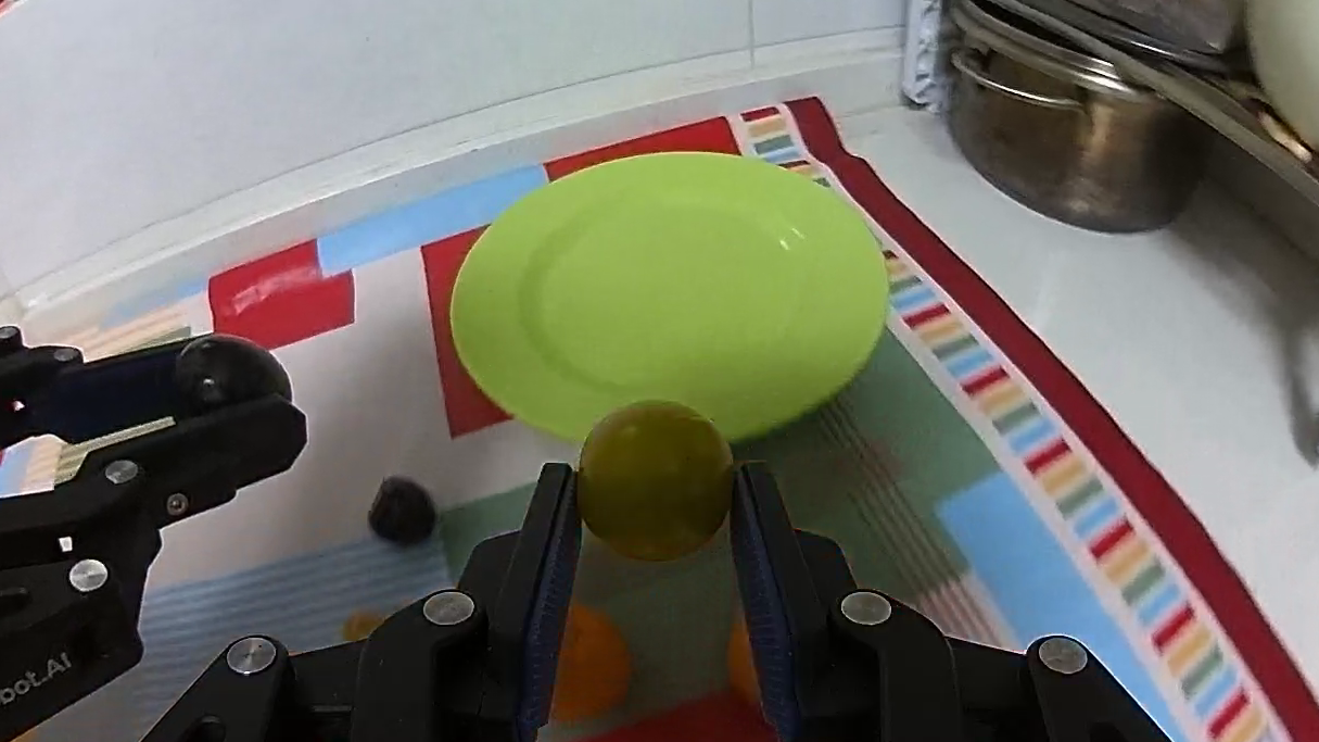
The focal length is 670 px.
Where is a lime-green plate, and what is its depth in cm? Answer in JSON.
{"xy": [713, 283], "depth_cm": 34.9}
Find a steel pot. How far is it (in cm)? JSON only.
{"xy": [1081, 145], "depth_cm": 33.0}
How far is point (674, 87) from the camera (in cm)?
43.7
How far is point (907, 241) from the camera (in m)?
0.37
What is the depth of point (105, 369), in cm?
11.7
